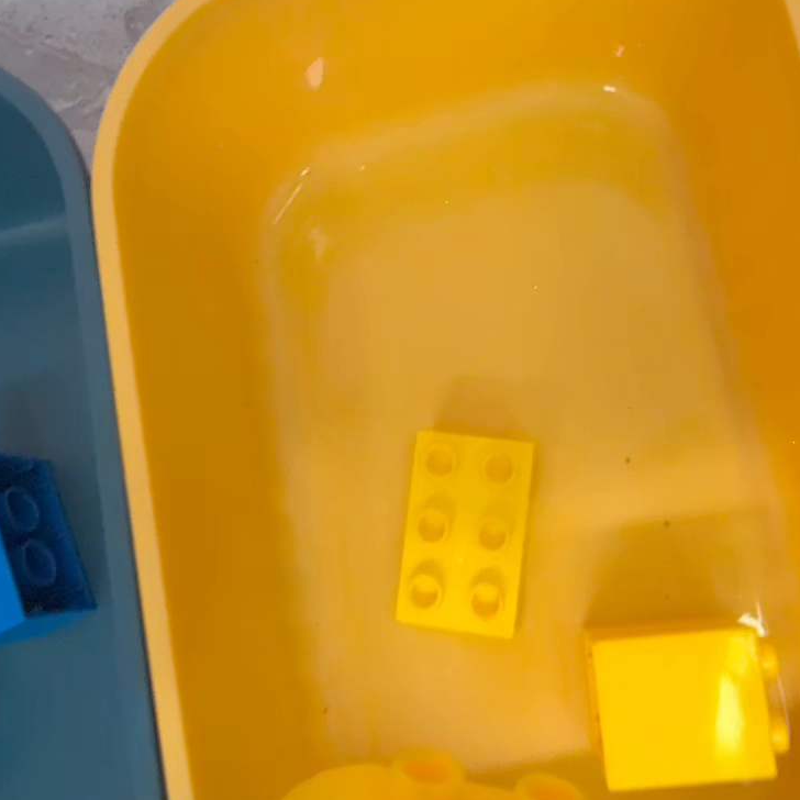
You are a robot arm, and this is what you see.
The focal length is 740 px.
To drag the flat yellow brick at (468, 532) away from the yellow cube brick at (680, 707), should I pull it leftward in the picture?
yes
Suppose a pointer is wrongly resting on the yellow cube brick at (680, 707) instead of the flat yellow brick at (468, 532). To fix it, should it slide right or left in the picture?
left
